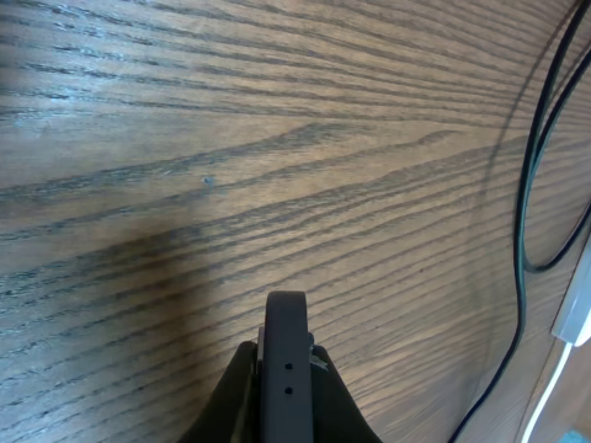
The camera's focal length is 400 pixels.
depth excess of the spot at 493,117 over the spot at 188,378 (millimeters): 63
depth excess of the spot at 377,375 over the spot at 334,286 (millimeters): 52
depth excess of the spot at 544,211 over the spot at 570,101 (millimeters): 39
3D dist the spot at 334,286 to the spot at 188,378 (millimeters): 69
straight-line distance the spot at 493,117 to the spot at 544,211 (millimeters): 129
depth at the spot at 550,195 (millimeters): 289
